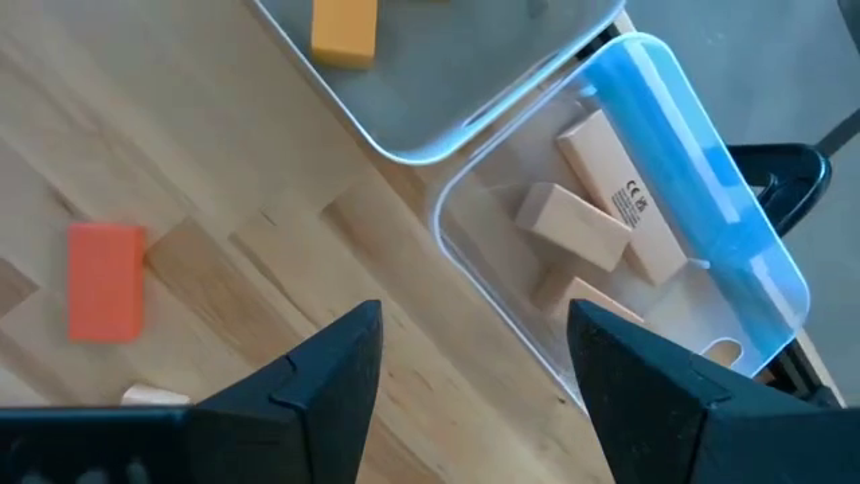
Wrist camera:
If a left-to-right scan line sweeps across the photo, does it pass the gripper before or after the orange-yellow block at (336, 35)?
after
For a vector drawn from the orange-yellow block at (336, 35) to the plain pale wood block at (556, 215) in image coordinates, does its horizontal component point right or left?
right
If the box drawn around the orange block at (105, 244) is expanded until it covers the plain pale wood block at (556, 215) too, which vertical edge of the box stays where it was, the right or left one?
left
